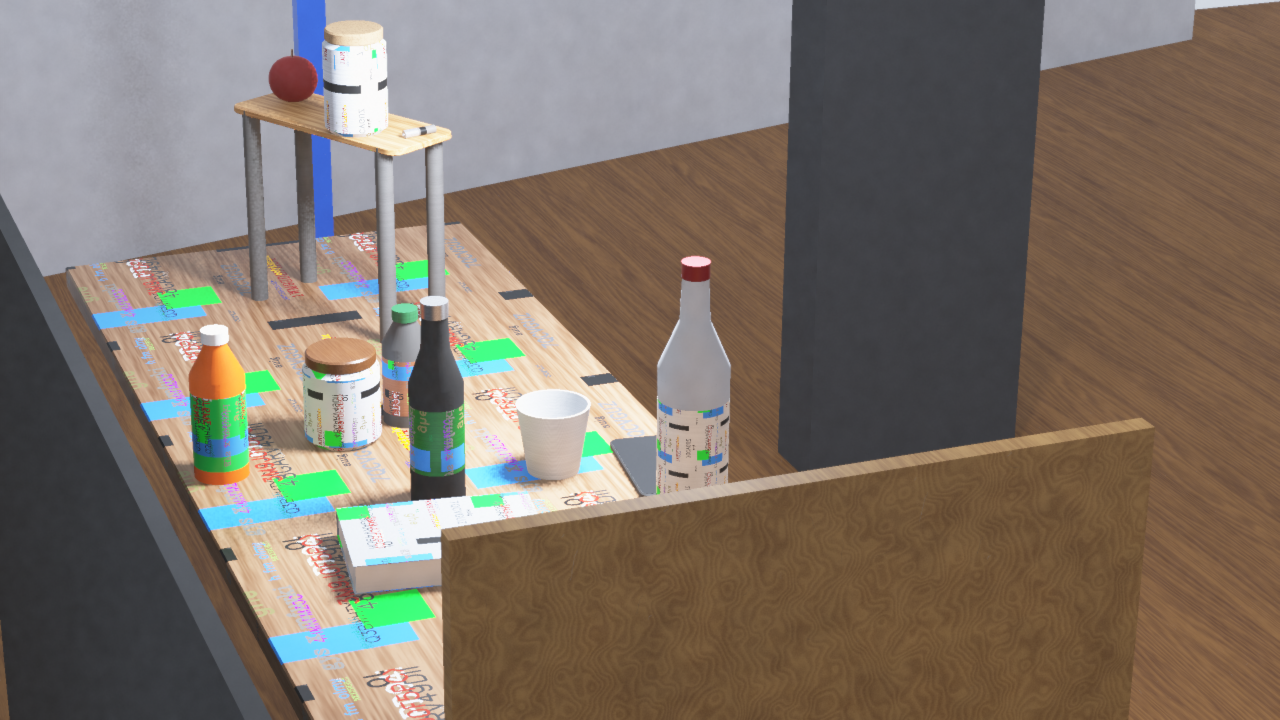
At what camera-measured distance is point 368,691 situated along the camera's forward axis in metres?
2.446

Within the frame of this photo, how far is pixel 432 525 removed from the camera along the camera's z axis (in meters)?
2.706

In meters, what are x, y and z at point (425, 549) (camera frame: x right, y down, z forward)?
(-0.219, 0.193, 2.654)

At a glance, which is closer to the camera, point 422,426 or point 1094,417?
point 422,426

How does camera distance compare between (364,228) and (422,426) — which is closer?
(422,426)

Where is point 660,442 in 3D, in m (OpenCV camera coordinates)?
(0.022, 0.087, 2.729)

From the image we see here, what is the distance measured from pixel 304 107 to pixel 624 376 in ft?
7.393

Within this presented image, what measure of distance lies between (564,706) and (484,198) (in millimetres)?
4722

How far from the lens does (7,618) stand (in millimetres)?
3574

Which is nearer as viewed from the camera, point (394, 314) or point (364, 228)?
point (394, 314)

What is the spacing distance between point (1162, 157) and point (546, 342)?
4.019m

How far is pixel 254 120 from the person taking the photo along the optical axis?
3.305 m

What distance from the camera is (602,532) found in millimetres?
1881

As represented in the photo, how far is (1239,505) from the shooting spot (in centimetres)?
493.9

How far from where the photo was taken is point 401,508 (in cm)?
274.3

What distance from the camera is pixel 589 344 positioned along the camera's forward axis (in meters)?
5.670

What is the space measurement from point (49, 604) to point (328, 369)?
0.489 m
